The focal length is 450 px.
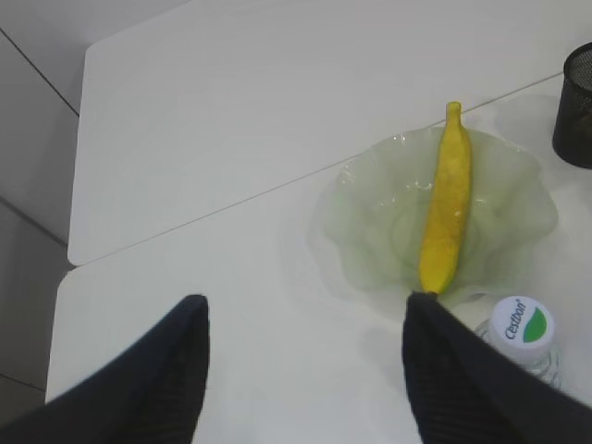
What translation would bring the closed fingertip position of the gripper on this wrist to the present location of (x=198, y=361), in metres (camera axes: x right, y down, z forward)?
(-0.025, 0.005, -0.013)

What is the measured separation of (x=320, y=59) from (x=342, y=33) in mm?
68

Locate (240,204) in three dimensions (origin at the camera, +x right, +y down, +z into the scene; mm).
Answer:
(-75, -3, 601)

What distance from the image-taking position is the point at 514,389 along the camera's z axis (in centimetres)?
7.5

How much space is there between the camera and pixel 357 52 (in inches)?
28.25

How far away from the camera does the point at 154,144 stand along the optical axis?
2.396ft

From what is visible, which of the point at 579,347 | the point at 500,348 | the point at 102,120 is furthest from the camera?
the point at 102,120

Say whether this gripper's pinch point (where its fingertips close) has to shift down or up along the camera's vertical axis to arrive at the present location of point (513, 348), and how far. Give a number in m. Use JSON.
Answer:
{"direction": "down", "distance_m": 0.043}

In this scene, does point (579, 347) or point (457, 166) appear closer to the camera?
point (579, 347)

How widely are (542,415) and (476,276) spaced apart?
15.80 inches

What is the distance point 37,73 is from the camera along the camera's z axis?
101.5 cm

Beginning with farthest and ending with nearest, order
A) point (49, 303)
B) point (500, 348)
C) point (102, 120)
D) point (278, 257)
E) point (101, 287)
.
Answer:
point (49, 303) > point (102, 120) > point (101, 287) > point (278, 257) > point (500, 348)

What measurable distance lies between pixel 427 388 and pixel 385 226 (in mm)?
419

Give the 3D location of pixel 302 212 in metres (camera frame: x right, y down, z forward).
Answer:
(0.008, 0.006, 0.563)

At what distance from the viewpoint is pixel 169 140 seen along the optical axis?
72.5 centimetres

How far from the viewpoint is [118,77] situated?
88.7 centimetres

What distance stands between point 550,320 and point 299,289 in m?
0.290

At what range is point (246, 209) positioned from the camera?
0.592 metres

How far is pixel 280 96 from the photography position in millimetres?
709

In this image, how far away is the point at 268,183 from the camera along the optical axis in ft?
1.994

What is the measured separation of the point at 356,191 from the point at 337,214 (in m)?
0.040

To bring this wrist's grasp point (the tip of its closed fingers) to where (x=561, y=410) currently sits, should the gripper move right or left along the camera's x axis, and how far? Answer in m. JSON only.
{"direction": "right", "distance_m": 0.038}

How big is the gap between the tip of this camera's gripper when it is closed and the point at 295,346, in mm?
361

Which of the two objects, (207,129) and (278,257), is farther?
(207,129)

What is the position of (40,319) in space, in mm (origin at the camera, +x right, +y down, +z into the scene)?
(-708, 311, 1270)

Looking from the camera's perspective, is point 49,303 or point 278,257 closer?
point 278,257

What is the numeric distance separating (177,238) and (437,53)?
0.452m
